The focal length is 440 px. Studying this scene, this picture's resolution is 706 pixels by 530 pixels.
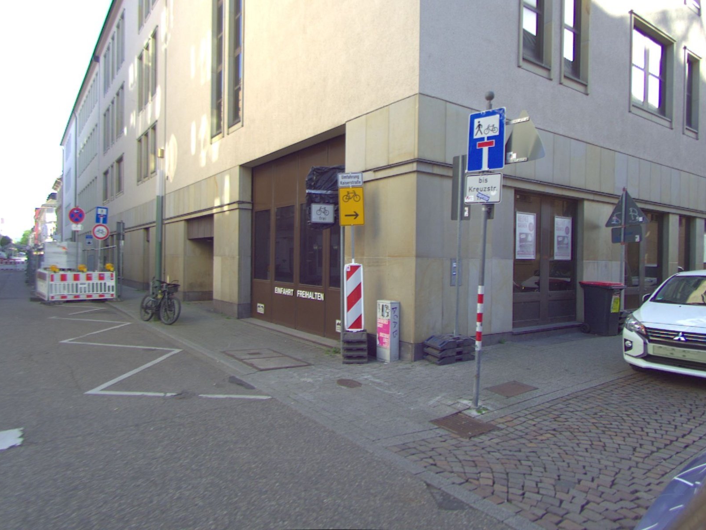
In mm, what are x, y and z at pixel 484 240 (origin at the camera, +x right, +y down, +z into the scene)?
(2269, -414, 7656)

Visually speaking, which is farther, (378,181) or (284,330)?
(284,330)

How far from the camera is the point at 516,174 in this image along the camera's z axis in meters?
7.97

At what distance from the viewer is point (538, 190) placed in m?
8.74

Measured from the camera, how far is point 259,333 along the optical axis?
9640 millimetres

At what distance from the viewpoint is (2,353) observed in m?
6.97

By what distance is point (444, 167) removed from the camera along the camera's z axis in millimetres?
7018

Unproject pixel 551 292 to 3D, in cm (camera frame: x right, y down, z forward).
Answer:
(403, 53, 907)

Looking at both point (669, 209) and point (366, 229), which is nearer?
point (366, 229)

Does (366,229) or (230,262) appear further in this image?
(230,262)

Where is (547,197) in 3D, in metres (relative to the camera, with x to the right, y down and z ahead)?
(3.89, -1.30, 8.92)

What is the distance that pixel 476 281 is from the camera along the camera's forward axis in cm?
755

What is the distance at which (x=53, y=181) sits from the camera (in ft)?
202

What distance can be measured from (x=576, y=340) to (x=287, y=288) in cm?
629

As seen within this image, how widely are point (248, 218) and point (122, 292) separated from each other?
1113cm

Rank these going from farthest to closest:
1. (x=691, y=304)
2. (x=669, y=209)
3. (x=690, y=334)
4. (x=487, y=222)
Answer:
1. (x=669, y=209)
2. (x=487, y=222)
3. (x=691, y=304)
4. (x=690, y=334)

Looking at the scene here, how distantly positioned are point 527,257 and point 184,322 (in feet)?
27.0

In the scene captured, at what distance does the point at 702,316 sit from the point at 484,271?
294cm

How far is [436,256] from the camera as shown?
7008mm

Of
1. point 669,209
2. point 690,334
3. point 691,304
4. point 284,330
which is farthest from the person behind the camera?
point 669,209

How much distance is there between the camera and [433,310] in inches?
275

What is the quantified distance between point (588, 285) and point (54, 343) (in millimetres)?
10477

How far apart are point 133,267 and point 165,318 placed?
14.2 m
